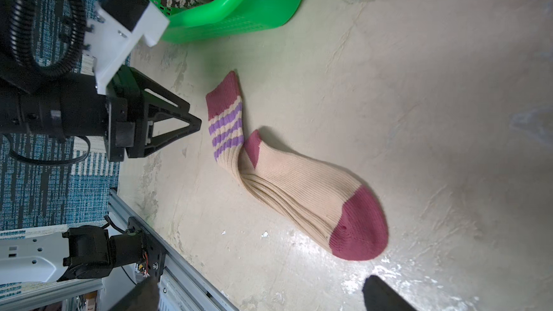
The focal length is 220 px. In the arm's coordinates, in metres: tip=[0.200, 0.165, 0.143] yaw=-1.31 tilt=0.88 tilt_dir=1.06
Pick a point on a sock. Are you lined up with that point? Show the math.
Sock: pixel (331, 206)
Going straight down, the gripper lands at: (357, 242)
Offset right in the picture ≈ -0.024 m
Offset up in the picture ≈ 0.029 m
Picture right, in the arm's axes = (cos(yaw), sin(yaw)) = (cos(-1.31), sin(-1.31)) = (0.258, -0.966)
Picture up, in the arm's axes = (-sin(yaw), cos(yaw)) = (0.966, 0.258)
Move = offset right × picture right + offset up × picture up = -0.024 × (0.258, -0.966) + 0.029 × (0.966, 0.258) = (0.022, 0.031) m
Target = tip + move = (0.200, 0.165) + (0.022, 0.031) = (0.222, 0.196) m
Length of the move = √(0.022² + 0.031²) = 0.038 m
Lined up (within 0.02 m)? 0.038 ≥ 0.02, so no
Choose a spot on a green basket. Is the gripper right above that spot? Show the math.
Green basket: pixel (257, 4)
Going straight down, the gripper lands at: (357, 242)
Offset right in the picture ≈ -0.066 m
Offset up in the picture ≈ 0.211 m
Picture right, in the arm's axes = (cos(yaw), sin(yaw)) = (cos(-1.31), sin(-1.31)) = (0.258, -0.966)
Picture up, in the arm's axes = (-sin(yaw), cos(yaw)) = (0.966, 0.258)
Move = offset right × picture right + offset up × picture up = -0.066 × (0.258, -0.966) + 0.211 × (0.966, 0.258) = (0.187, 0.118) m
Target = tip + move = (0.200, 0.165) + (0.187, 0.118) = (0.387, 0.283) m
Length of the move = √(0.187² + 0.118²) = 0.221 m
Lined up (within 0.02 m)? 0.221 ≥ 0.02, so no
